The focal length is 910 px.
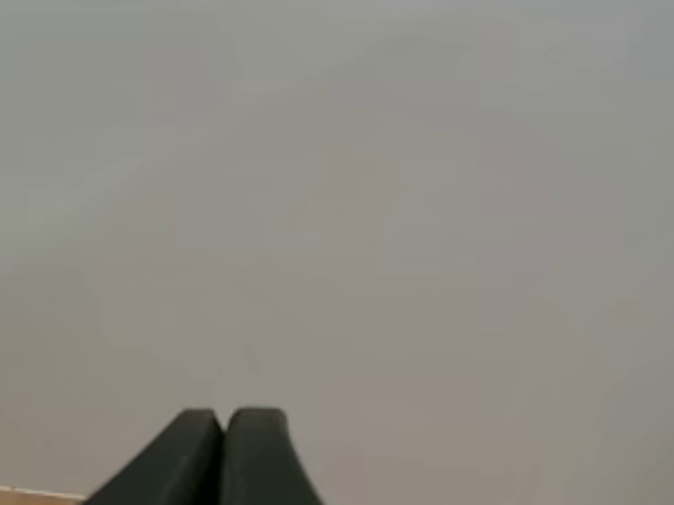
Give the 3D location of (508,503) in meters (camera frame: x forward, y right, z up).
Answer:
(0.553, 0.102, -0.150)

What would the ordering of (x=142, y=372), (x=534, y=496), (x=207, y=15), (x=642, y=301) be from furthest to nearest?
(x=534, y=496), (x=142, y=372), (x=642, y=301), (x=207, y=15)

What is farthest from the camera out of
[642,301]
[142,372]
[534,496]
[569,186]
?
[534,496]

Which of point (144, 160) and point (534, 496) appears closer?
point (144, 160)

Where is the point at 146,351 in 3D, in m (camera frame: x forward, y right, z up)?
(0.500, -0.104, -0.053)

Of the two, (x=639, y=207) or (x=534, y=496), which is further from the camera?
(x=534, y=496)

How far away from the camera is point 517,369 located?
0.490 meters

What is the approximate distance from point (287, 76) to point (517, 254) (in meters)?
0.143

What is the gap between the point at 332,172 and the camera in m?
0.425

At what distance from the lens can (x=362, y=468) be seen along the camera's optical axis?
0.544 m

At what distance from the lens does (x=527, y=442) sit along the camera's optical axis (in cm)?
52.2

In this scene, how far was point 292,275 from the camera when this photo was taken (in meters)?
0.463

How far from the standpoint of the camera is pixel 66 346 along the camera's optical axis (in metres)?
0.502

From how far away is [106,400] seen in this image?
1.724 ft

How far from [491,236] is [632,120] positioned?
0.280 ft

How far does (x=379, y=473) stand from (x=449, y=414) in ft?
0.211

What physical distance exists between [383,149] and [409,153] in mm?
12

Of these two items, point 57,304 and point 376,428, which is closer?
point 57,304

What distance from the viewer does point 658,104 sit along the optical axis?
39.3cm

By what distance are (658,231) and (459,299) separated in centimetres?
10.2

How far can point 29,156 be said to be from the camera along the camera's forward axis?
1.414 ft

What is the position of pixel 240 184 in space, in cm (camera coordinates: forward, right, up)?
(43.2, -4.6, 3.3)

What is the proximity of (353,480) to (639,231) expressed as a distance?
231mm
